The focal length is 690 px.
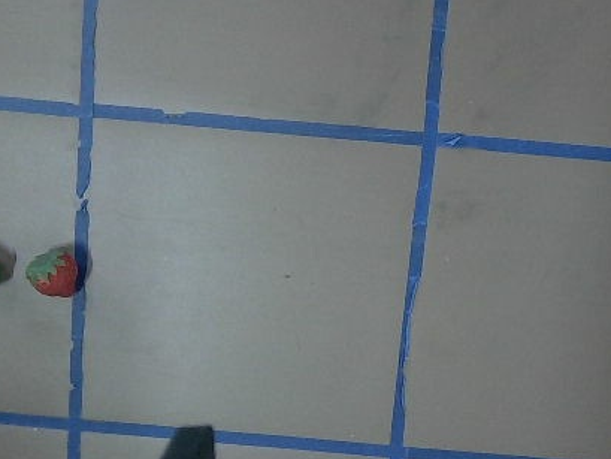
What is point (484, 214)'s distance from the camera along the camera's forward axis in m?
0.491

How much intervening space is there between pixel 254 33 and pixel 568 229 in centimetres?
26.3

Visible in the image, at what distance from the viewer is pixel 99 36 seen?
1.610 ft

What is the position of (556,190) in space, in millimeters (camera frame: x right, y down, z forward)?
(179, -28, 483)

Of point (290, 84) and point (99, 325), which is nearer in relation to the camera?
point (290, 84)

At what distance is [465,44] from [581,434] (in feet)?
1.000

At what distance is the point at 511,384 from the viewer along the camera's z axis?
515 mm

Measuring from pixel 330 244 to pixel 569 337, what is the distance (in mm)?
190

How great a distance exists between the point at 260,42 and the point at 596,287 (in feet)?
0.983

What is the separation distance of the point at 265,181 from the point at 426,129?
12.1 centimetres

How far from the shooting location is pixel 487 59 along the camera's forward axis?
0.469m

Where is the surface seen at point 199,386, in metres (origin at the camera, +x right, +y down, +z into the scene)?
(-0.079, 0.117, 0.537)

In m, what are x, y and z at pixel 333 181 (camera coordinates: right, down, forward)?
(0.020, -0.034, 0.496)

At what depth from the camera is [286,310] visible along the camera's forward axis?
0.519 meters

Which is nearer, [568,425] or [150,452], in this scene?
[568,425]

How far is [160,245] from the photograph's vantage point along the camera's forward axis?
51.7 centimetres

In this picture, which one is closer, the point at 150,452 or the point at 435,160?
the point at 435,160

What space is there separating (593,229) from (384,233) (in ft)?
0.497

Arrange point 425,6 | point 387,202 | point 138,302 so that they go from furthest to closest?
1. point 138,302
2. point 387,202
3. point 425,6

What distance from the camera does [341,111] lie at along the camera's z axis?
48.5 centimetres

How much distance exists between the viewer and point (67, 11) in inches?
19.25

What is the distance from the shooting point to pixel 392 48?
47.4 centimetres

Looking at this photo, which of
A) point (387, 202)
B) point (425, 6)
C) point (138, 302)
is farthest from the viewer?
point (138, 302)
